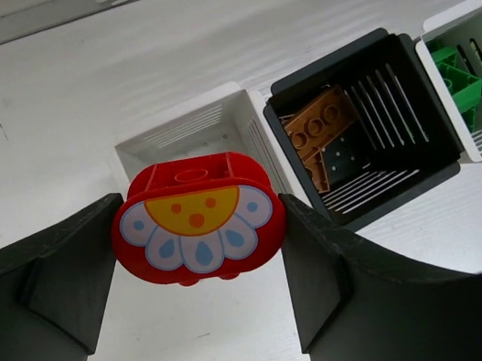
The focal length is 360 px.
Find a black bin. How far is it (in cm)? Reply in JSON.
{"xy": [399, 149], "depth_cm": 23.2}
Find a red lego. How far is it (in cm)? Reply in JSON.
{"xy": [200, 217], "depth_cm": 12.1}
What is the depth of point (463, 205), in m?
0.287
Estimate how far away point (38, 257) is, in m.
0.082
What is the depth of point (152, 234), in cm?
12.2
